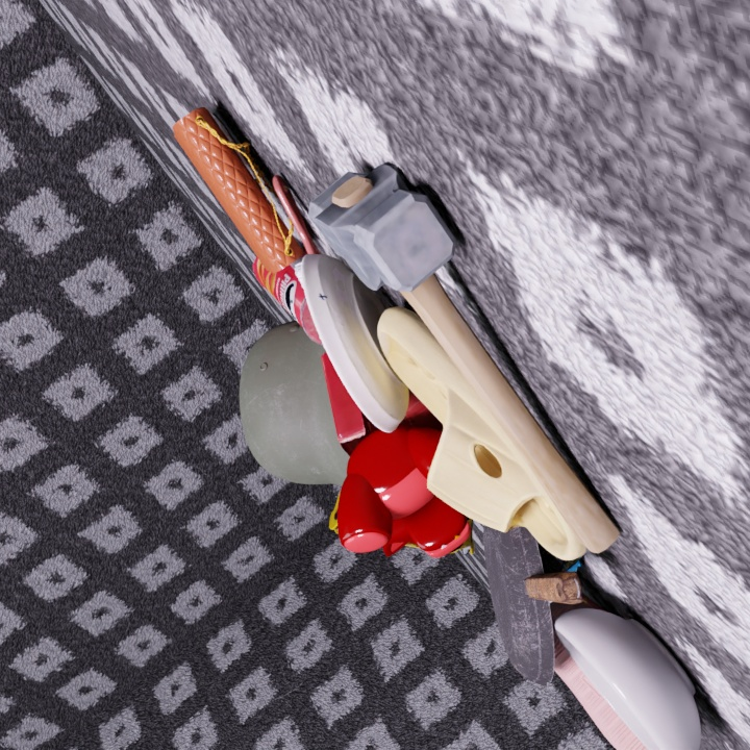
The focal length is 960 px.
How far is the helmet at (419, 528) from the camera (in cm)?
135.8
